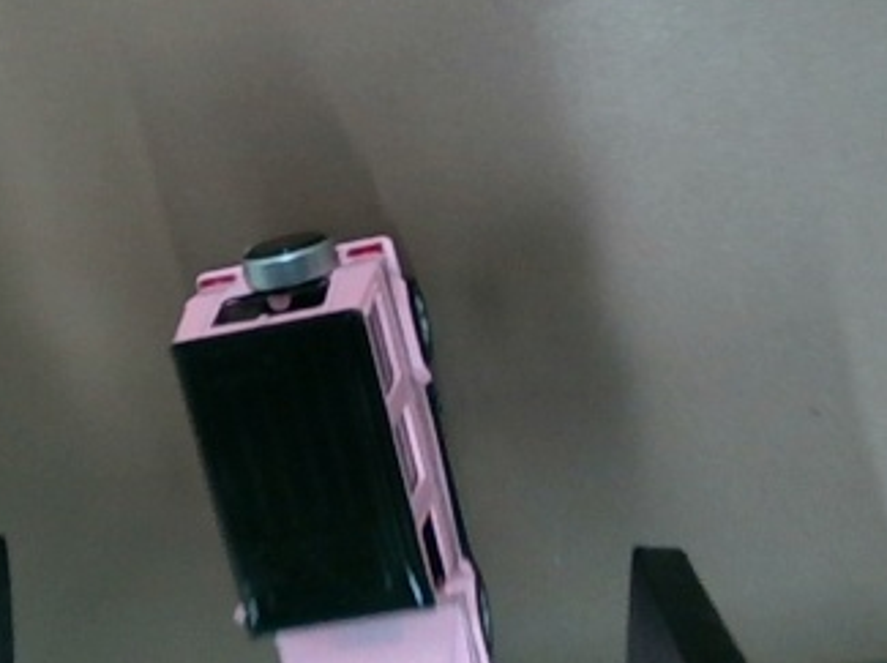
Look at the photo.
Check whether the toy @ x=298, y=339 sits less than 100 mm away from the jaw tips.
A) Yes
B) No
A) Yes
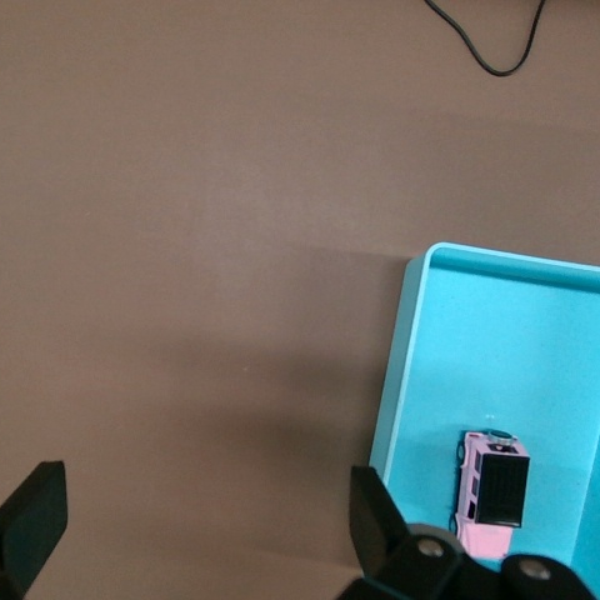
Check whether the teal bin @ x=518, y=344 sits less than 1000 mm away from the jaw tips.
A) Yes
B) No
A) Yes
